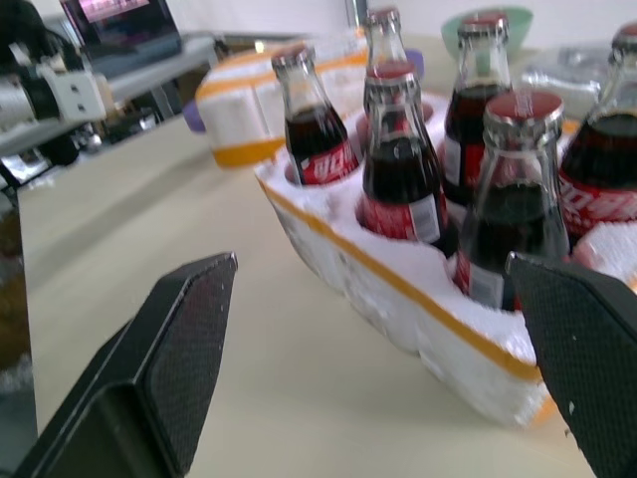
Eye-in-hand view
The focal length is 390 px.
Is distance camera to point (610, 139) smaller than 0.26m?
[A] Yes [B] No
A
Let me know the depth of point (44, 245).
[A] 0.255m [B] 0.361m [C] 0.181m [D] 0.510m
D
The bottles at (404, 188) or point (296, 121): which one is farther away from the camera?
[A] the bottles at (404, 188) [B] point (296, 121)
B
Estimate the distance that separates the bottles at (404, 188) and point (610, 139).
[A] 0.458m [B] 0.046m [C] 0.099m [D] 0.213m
C
